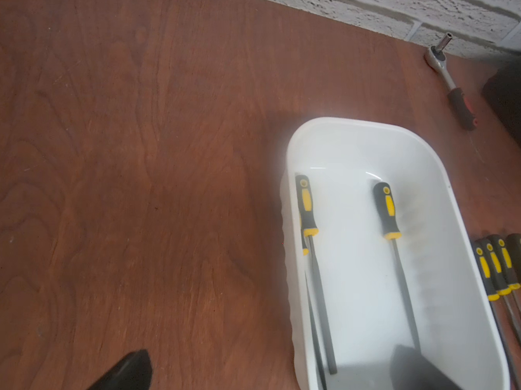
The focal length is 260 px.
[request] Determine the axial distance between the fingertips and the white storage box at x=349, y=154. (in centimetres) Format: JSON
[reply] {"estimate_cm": 23.4}
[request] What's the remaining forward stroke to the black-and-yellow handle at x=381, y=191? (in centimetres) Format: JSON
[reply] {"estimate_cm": 21.1}
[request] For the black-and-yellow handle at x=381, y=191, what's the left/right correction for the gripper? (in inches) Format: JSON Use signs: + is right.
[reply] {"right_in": 4.7}
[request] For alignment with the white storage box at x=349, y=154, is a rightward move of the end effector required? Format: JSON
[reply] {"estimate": true}
